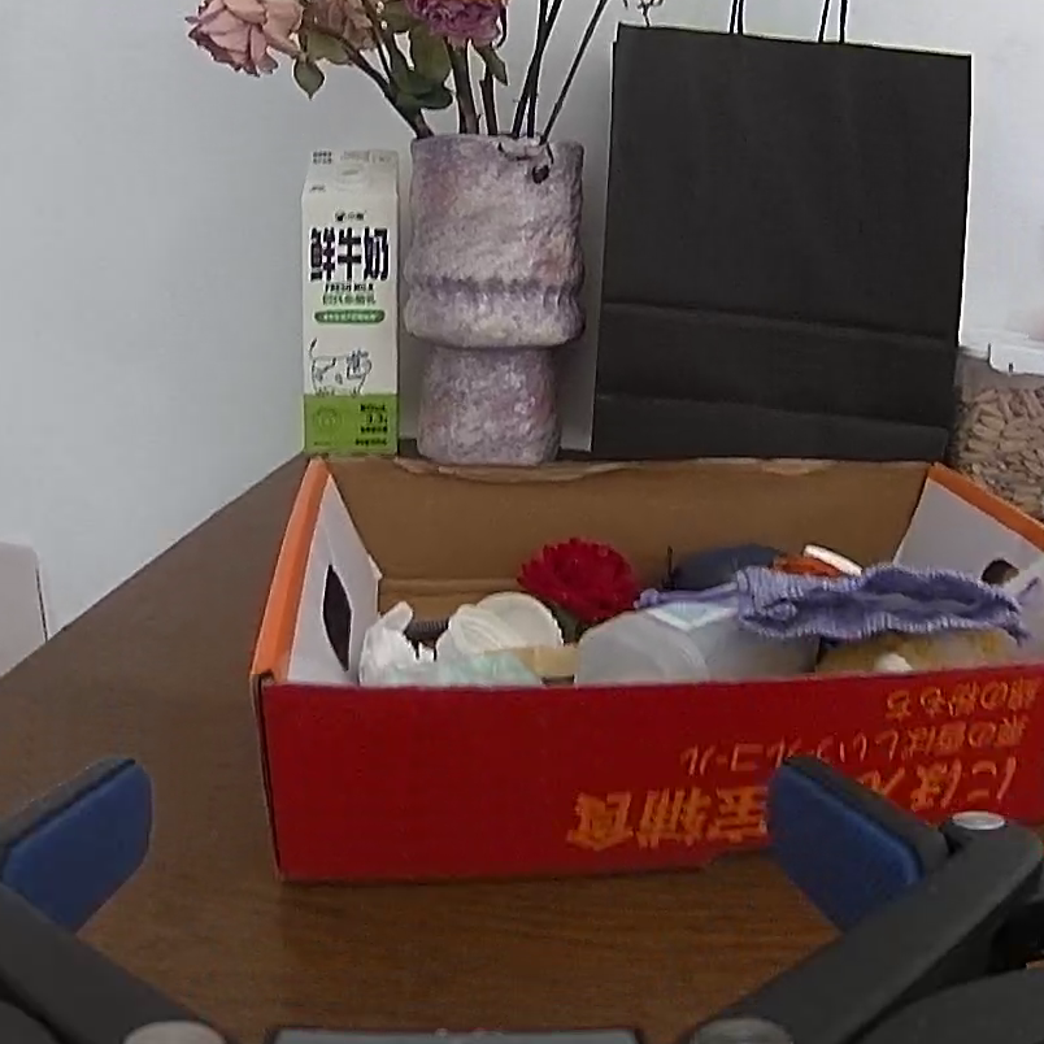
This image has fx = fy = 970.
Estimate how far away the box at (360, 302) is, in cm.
72.8
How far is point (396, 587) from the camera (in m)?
0.48
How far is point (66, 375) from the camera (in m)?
0.89
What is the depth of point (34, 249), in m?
0.85
